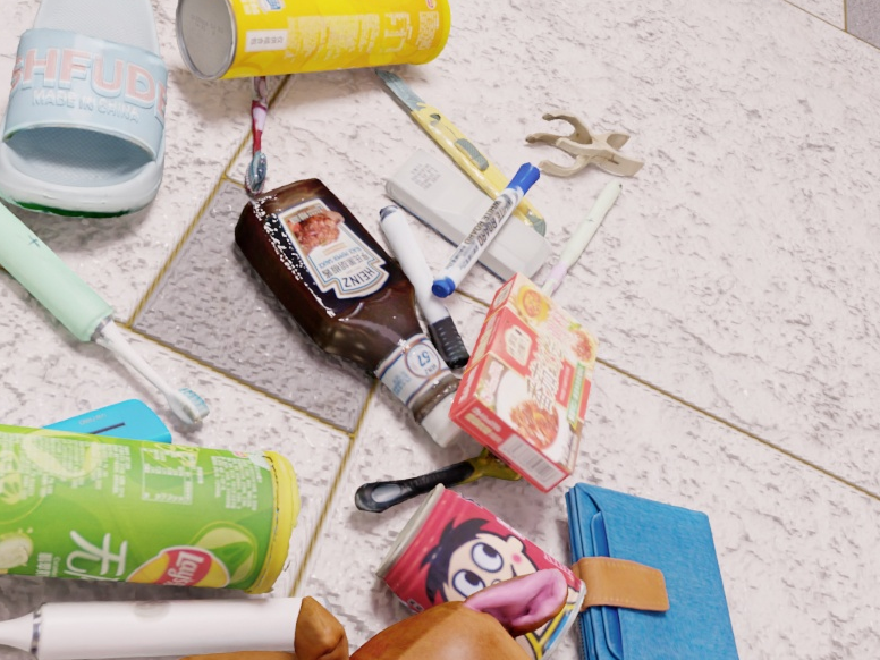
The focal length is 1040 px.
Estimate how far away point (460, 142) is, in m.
0.795
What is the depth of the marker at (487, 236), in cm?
72.1
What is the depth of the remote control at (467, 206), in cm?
75.3
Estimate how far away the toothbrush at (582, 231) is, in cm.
78.1
